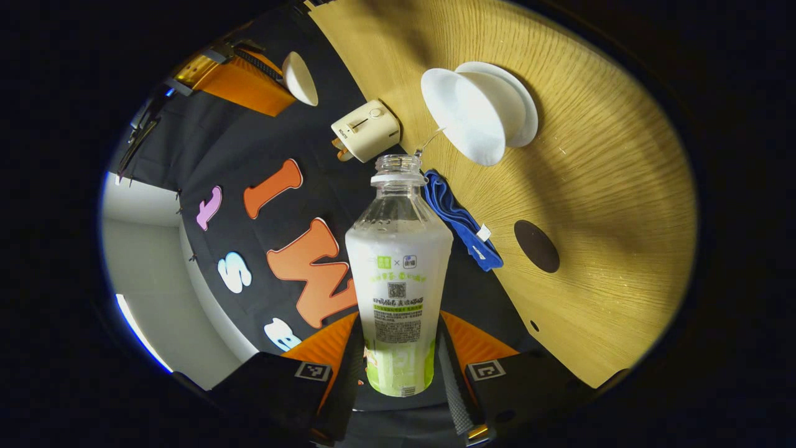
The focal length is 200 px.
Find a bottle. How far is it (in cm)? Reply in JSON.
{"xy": [399, 237], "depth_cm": 8.5}
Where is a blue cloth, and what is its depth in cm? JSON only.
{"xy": [438, 193], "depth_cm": 43.7}
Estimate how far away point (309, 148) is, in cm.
58.9
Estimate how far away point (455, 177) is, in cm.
36.0
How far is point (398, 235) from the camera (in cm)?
8.6
